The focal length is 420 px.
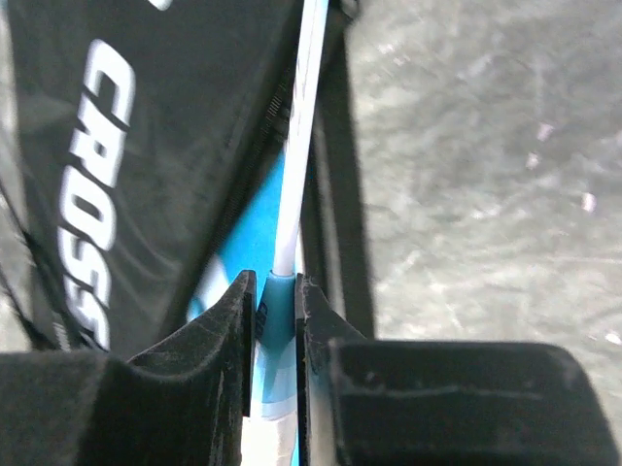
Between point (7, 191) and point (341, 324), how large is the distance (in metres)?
0.375

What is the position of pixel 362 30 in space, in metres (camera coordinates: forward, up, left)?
(0.230, 0.111, -0.028)

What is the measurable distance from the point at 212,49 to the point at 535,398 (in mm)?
245

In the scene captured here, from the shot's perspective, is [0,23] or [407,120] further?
[0,23]

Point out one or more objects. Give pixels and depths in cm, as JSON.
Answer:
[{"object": "white grip", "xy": [274, 302], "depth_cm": 13.4}]

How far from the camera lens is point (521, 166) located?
212mm

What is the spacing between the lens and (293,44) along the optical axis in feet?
0.725

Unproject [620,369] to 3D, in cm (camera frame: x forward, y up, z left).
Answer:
(20.8, -6.6, -15.0)

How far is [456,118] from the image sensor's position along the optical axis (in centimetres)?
21.9

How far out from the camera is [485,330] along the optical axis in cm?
22.7

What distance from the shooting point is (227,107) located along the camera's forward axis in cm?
23.5

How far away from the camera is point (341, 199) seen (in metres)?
0.242

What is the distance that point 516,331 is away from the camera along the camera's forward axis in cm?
22.2

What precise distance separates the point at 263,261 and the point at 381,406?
8.89 inches

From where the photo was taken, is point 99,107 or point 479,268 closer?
point 479,268

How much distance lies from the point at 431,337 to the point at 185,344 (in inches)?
7.29

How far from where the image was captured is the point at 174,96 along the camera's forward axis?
0.246m
